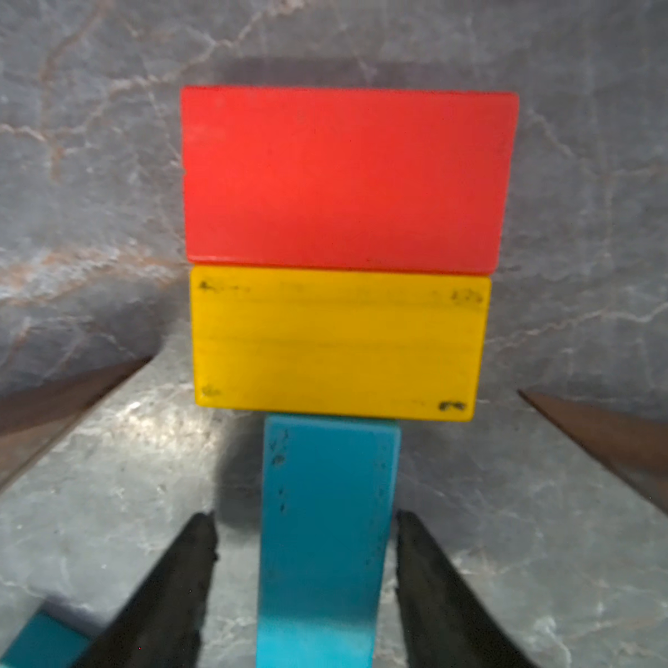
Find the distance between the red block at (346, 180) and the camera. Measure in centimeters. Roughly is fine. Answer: 7 cm.
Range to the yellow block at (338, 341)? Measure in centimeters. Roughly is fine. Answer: 8 cm.
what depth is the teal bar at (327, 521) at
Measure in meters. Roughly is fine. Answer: 0.08 m.
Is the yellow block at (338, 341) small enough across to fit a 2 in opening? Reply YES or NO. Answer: YES.
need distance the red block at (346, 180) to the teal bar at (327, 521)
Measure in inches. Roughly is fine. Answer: 3 in.
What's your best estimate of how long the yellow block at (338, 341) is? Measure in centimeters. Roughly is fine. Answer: 6 cm.
